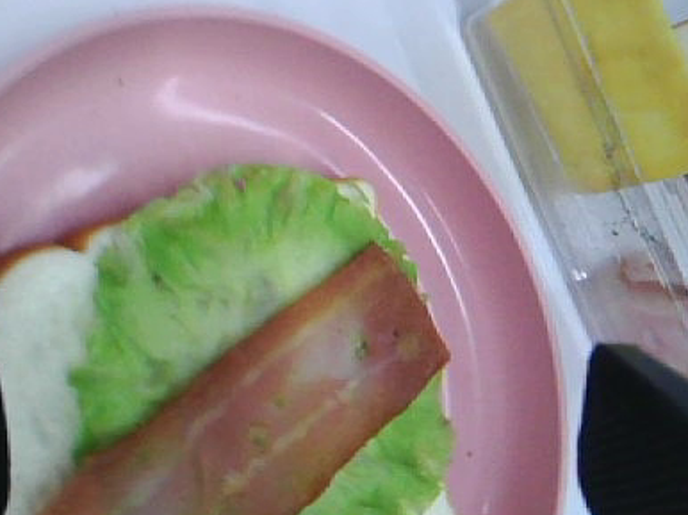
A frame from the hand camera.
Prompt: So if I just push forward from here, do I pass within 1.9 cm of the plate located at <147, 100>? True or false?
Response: False.

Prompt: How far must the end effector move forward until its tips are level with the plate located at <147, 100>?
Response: 0.150 m.

